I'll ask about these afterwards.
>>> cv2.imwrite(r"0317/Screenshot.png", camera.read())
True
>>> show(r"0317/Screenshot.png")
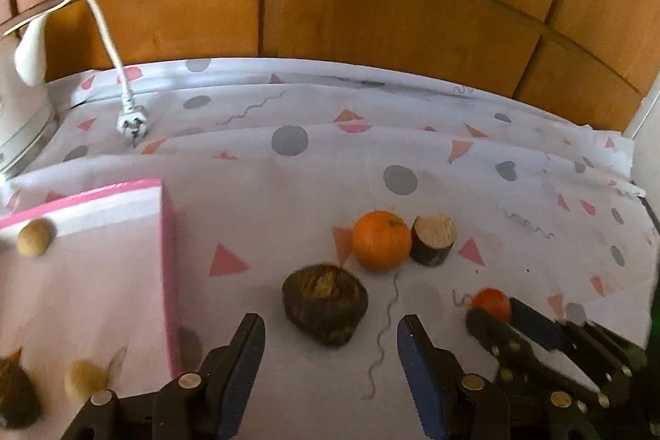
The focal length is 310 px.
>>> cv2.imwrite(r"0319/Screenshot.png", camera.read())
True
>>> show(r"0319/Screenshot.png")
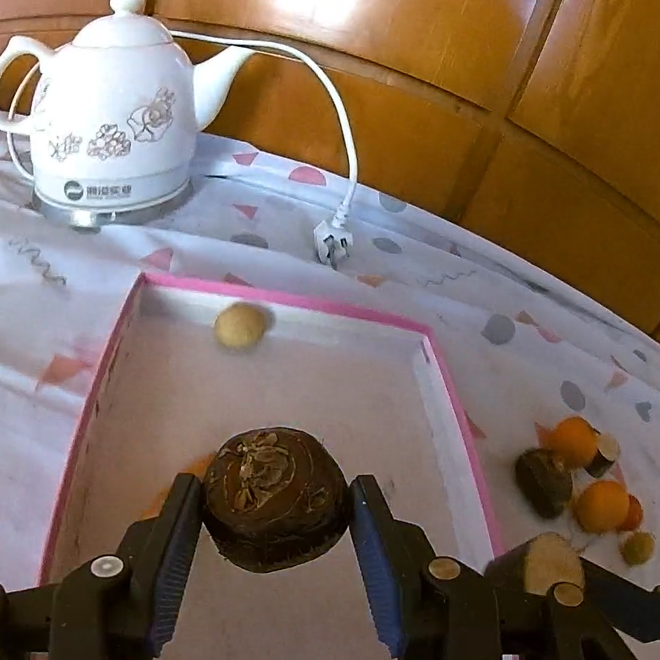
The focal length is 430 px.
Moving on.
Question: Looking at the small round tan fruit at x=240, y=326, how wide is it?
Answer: 32 millimeters.

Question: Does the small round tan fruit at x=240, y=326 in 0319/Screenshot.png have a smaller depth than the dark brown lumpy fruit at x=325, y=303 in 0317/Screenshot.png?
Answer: No.

